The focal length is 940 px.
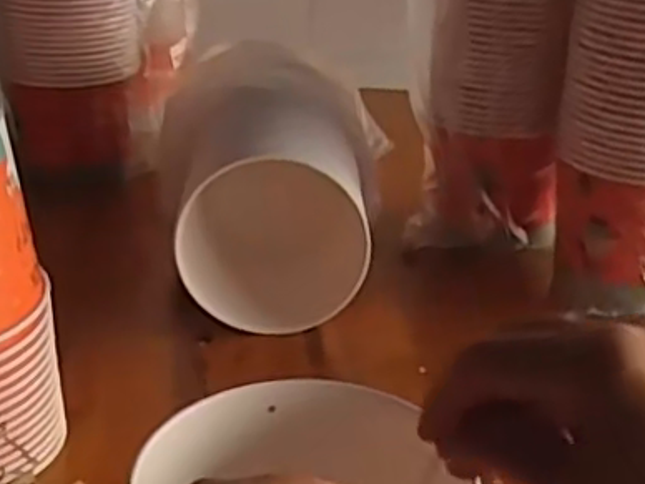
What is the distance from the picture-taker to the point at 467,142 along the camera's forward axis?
0.944m

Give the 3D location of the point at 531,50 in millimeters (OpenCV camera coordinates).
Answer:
(191, -175, 882)

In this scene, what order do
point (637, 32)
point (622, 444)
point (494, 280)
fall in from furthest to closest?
point (494, 280) → point (637, 32) → point (622, 444)

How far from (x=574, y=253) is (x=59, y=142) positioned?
2.103 feet

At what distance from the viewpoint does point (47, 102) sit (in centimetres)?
114.3

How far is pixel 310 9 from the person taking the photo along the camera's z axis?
5.598ft

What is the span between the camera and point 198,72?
0.984m

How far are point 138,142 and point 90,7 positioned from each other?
0.600 ft

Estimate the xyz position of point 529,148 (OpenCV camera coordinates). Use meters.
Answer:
(0.200, -0.090, 0.926)

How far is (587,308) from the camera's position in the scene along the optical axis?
2.913 ft

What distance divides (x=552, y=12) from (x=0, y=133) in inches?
20.28

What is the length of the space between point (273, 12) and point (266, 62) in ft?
2.603

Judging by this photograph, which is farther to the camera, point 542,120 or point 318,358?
point 542,120

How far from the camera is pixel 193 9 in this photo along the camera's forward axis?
125.0cm

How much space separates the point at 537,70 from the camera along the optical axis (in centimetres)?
89.2

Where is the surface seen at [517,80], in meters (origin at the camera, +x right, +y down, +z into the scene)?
(0.183, -0.151, 0.899)

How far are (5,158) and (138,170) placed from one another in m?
0.610

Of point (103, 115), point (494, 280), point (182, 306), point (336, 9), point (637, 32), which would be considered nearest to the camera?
point (637, 32)

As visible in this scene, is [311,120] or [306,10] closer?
[311,120]

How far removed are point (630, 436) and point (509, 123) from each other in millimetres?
684

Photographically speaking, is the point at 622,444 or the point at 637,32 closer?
the point at 622,444

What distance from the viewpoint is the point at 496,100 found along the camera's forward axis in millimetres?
915

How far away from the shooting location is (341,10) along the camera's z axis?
169.5 cm
